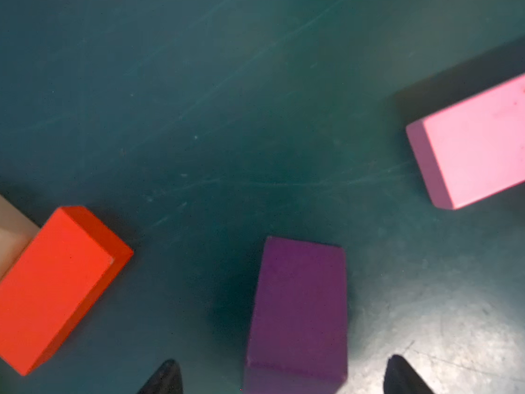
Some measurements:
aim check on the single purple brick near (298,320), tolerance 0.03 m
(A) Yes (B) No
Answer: A
